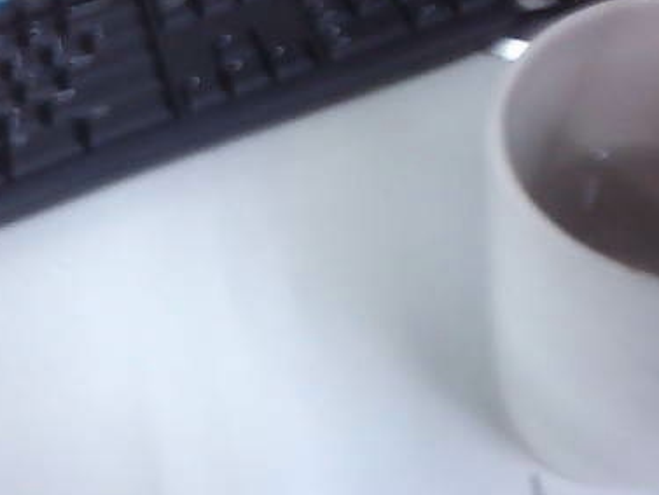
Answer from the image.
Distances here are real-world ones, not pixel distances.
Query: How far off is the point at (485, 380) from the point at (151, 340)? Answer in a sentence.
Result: The distance separating the point at (151, 340) and the point at (485, 380) is roughly 119 mm.
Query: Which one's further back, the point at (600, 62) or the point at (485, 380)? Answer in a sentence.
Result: Ranking the point at (600, 62) and the point at (485, 380) by depth, the farther comes out as the point at (485, 380).
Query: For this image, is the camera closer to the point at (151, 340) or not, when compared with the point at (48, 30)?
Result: yes
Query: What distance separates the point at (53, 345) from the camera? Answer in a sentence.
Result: Judging by eye, the point at (53, 345) is 292 mm from the camera.
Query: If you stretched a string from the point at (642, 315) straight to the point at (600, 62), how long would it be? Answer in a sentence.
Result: A straight line from the point at (642, 315) to the point at (600, 62) would be 68 mm long.
